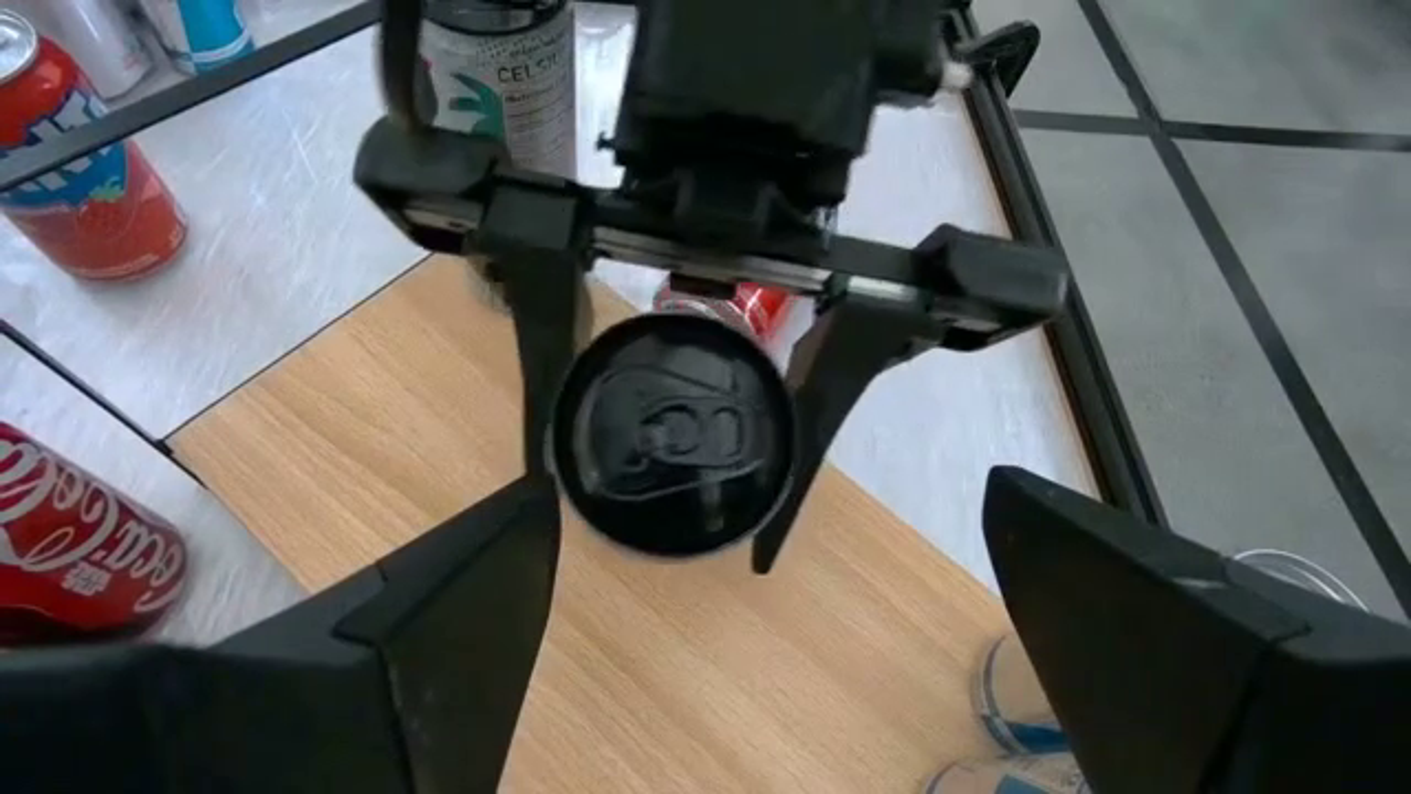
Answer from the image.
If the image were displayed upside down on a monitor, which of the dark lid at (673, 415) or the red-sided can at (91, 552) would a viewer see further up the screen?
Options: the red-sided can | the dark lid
the red-sided can
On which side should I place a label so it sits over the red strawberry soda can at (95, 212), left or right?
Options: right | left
left
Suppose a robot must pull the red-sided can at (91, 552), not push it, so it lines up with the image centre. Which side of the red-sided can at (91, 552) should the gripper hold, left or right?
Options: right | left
right
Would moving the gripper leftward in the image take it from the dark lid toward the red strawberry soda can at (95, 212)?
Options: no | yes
yes
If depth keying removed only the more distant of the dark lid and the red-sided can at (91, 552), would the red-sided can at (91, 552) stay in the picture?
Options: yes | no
no
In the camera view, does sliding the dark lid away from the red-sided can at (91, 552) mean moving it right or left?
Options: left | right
right
